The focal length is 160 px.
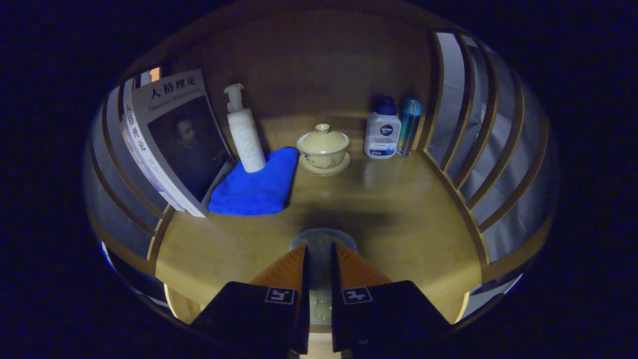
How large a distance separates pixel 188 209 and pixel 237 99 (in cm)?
22.8

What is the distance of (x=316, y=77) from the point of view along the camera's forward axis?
0.689 feet

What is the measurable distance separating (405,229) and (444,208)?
8.9 cm

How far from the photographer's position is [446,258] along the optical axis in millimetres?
148

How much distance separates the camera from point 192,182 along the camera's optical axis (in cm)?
19.7

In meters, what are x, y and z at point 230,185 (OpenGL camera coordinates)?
(-0.158, 0.001, -0.248)

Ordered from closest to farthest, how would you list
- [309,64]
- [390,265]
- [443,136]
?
[390,265] < [309,64] < [443,136]

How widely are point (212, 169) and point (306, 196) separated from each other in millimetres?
189

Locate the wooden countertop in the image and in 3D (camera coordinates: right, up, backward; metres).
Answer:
[398, 210], at (0.110, -0.040, -0.218)

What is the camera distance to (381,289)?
0.06 metres

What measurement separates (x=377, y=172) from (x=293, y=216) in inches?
6.62

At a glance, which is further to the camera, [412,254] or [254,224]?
[254,224]

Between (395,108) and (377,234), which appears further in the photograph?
(395,108)

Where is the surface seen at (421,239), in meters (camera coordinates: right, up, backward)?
(0.131, -0.081, -0.178)

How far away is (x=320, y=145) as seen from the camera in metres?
0.24

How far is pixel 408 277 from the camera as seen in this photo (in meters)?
0.14

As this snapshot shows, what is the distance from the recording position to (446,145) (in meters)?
0.23

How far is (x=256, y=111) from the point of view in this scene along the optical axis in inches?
9.92
